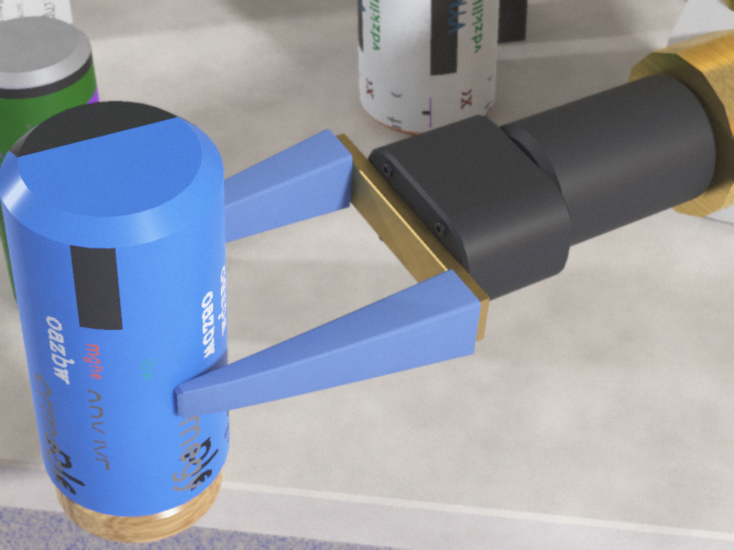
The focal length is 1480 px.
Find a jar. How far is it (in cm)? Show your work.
Pixel: (121, 310)
Endpoints: (21, 324), (227, 319)
Apparent size = √((227 − 21)² + (324 − 319)²) = 206 px
Real size ≈ 6.2 cm
Distance = focal length × real size ÷ apparent size = 1480 × 6.2 ÷ 206 = 44.5 cm
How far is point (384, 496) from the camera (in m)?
0.596
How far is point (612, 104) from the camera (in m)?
0.529
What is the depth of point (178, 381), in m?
0.448
